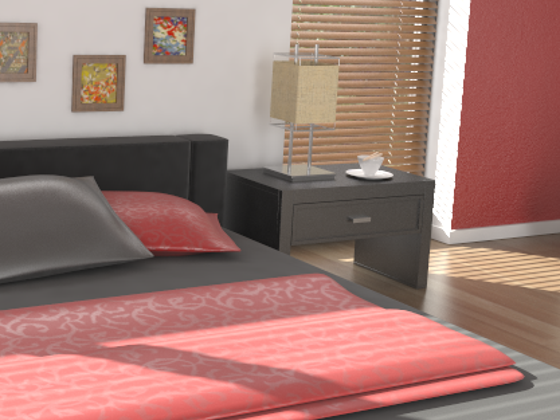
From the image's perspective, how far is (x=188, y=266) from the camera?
11.5ft

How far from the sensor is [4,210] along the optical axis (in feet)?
10.7

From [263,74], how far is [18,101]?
3.28 feet

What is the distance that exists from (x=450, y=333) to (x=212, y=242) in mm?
979

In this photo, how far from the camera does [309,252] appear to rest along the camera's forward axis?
506 cm

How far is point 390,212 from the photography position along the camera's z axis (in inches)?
175

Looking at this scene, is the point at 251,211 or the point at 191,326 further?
the point at 251,211

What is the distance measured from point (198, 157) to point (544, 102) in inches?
80.0

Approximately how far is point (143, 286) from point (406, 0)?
2.50m

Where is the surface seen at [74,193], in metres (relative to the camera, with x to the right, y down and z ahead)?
(-0.60, -0.05, 3.44)

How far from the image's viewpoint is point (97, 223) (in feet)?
11.1

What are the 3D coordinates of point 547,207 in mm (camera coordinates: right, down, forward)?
(1260, -15, 5702)

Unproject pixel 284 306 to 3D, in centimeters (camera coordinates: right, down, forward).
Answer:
(1, 25, 307)

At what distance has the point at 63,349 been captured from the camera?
2634mm

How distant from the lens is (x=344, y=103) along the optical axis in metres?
5.12

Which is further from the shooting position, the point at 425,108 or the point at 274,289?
the point at 425,108

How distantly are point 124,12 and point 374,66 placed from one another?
4.63 ft

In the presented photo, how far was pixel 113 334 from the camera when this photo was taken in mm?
2757

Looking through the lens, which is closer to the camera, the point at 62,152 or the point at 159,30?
the point at 62,152

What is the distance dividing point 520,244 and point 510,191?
26cm

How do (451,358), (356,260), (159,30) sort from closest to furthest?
(451,358)
(159,30)
(356,260)

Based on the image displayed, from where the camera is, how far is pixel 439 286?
4.66m

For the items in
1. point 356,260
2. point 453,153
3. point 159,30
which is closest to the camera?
point 159,30
